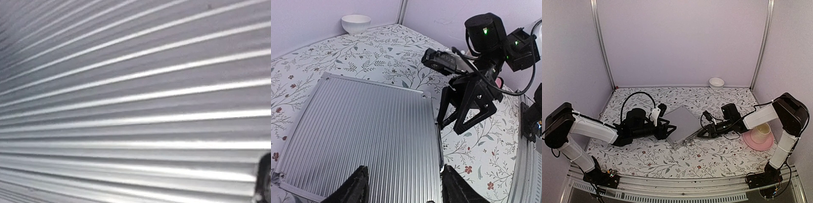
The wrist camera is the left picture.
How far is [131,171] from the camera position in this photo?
0.066 m

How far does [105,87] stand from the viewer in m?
0.077

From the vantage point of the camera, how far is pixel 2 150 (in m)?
0.107

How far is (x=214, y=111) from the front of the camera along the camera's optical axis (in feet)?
0.185

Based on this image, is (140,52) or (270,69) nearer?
(270,69)

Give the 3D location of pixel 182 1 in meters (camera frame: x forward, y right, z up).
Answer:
(0.067, 0.010, 0.021)

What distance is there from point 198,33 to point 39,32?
6.4 centimetres

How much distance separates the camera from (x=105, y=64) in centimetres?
8.0

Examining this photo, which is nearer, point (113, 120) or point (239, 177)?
point (239, 177)

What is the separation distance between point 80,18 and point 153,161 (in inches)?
1.95

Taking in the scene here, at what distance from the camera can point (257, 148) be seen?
0.050m

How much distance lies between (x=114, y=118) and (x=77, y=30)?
0.032 meters

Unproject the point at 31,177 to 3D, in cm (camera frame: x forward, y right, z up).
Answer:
(9.1, -3.0, -2.2)

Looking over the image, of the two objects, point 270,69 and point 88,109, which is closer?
point 270,69

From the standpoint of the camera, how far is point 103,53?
81 millimetres

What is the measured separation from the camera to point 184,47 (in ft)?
0.211

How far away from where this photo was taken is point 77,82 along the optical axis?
3.37 inches

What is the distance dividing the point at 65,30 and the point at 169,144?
5.3 centimetres

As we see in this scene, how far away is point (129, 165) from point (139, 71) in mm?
20

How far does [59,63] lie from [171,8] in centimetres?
4.0

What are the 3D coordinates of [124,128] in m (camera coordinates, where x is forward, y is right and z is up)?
(0.070, -0.002, -0.006)
